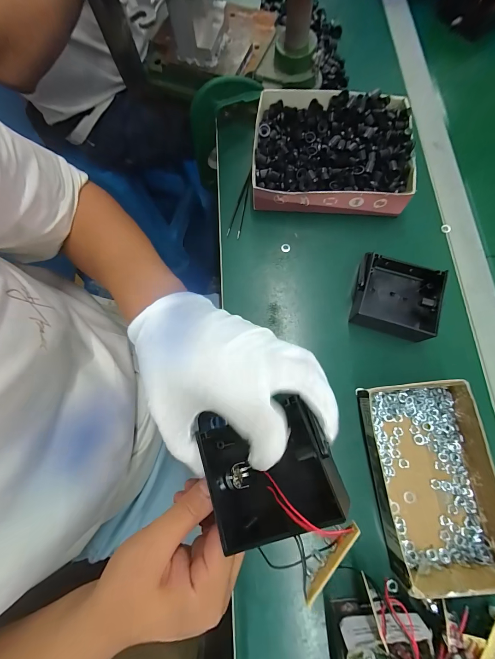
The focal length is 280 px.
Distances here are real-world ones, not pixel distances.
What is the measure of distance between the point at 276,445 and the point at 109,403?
21.1 cm

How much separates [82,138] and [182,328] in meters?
0.640

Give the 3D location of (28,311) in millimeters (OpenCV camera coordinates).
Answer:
(-170, -15, 220)

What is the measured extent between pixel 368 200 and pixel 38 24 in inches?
18.78

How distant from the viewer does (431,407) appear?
0.301 metres

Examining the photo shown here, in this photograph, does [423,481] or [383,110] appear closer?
[423,481]

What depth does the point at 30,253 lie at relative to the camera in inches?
11.41

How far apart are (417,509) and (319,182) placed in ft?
1.251

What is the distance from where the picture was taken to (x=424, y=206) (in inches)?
13.96

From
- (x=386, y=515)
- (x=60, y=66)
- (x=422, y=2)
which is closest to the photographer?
(x=386, y=515)

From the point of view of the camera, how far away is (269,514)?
21.2 cm

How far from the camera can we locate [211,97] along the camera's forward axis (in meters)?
0.364

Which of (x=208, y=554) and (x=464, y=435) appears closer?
(x=208, y=554)

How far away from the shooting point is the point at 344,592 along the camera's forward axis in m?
0.276

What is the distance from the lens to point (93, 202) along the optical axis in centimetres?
31.4

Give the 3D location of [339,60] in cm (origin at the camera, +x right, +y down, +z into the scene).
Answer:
(14.2, -41.4, 40.4)

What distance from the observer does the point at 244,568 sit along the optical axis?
11.30 inches

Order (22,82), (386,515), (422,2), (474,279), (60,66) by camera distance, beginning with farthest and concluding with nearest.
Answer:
(60,66) → (422,2) → (22,82) → (474,279) → (386,515)

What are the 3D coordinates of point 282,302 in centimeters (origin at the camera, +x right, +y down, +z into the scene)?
(4.5, -3.5, 34.7)

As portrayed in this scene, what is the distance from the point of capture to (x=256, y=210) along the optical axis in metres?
0.376

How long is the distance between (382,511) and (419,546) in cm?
5.2

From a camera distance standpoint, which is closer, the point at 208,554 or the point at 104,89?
the point at 208,554

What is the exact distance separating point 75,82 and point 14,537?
714mm
